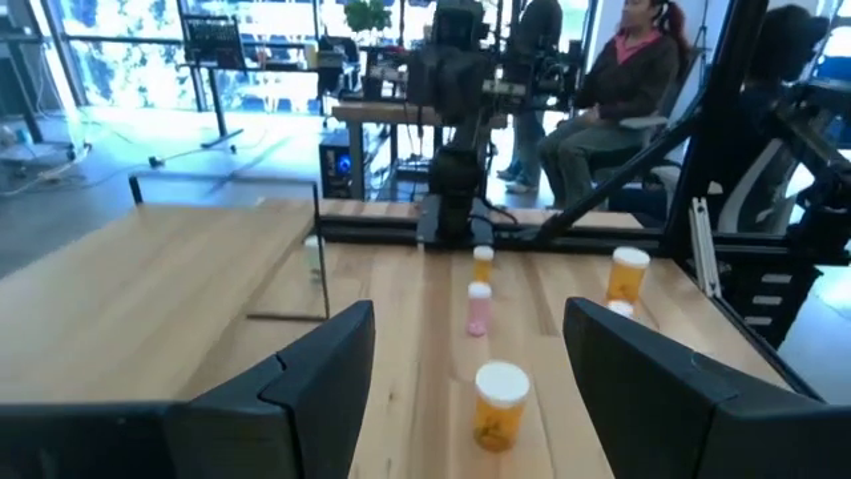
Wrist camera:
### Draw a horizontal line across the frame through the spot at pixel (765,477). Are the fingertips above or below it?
above

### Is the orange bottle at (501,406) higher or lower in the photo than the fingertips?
lower

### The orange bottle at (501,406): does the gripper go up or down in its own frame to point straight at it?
down

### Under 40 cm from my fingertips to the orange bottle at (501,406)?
yes

